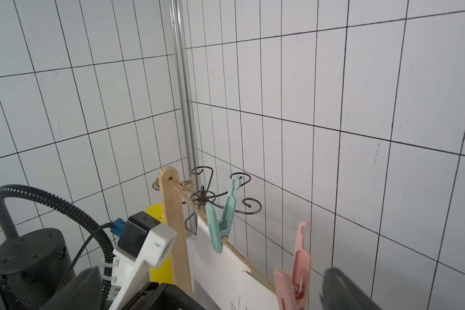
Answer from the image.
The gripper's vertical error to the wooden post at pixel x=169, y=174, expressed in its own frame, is 4 inches down.
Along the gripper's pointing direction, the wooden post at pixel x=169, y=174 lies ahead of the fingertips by 9 inches.
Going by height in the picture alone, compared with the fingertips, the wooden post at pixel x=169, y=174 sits higher.
